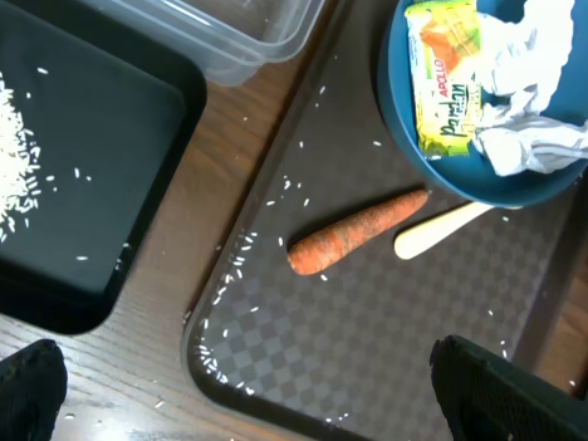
Question: In the unaltered camera image, is the white tissue at pixel (537, 145) to the left or right of the gripper?
Answer: right

Question: If this photo were cut into a left photo and a right photo, which one, right or left, would the large blue bowl at pixel (464, 175) mostly fit into?
Answer: right

Question: Poking the white tissue at pixel (537, 145) so it moves away from the image's vertical centre line: left or right side?
Answer: left

